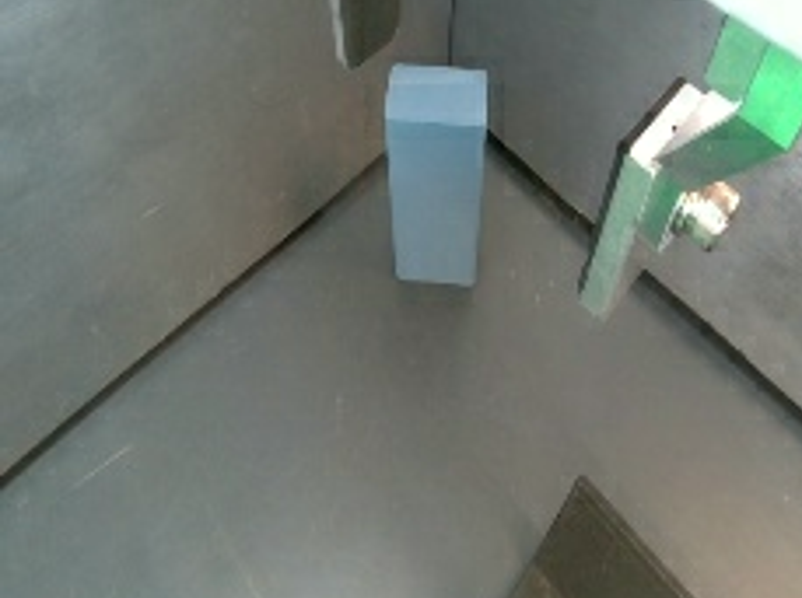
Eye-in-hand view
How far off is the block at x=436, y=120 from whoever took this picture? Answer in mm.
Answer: Approximately 264 mm
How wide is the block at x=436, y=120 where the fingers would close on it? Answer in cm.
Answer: Approximately 4.7 cm
